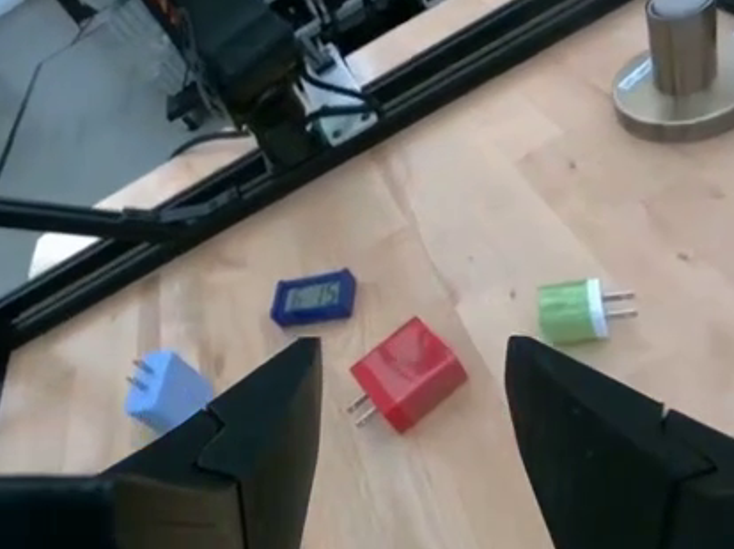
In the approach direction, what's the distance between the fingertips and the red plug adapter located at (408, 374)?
approx. 199 mm
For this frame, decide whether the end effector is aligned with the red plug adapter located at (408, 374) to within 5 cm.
no
